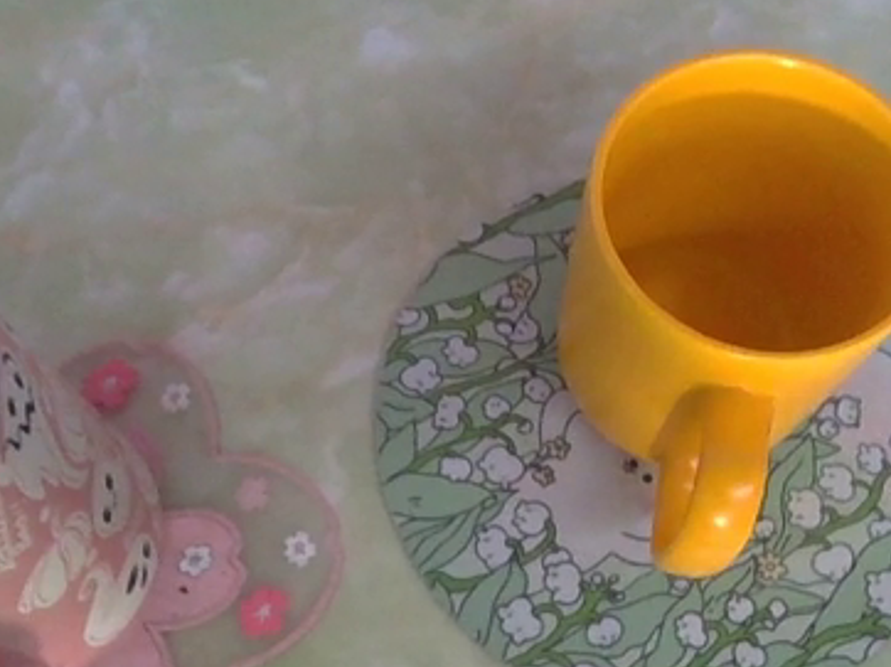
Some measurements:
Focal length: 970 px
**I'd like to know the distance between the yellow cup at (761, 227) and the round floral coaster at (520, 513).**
11.1 centimetres

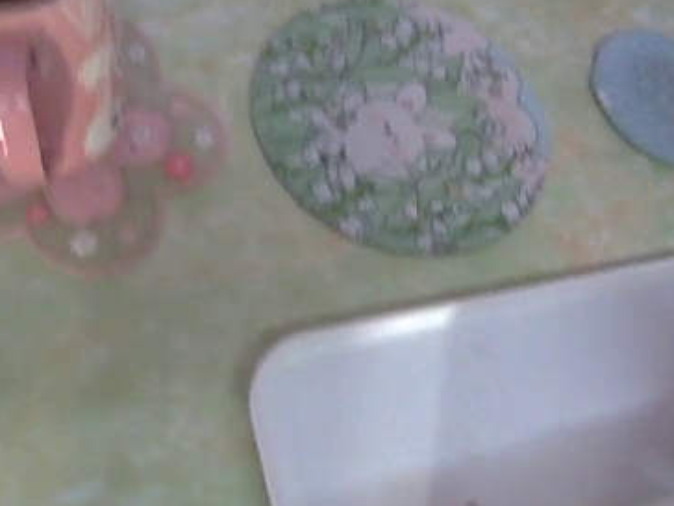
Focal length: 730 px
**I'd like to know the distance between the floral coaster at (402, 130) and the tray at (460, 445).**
18.4 centimetres

